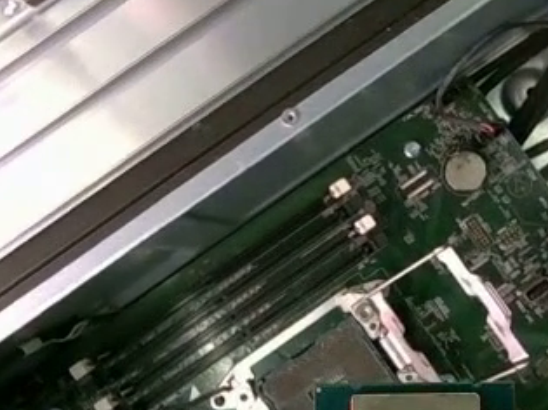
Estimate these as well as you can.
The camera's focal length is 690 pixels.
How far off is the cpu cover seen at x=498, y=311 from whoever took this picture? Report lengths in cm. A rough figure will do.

32

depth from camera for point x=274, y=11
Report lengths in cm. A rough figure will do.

37

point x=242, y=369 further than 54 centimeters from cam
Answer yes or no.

no

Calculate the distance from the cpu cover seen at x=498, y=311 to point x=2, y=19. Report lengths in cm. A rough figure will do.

30

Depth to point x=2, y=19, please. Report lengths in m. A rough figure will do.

0.40

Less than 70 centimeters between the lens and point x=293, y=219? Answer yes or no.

yes

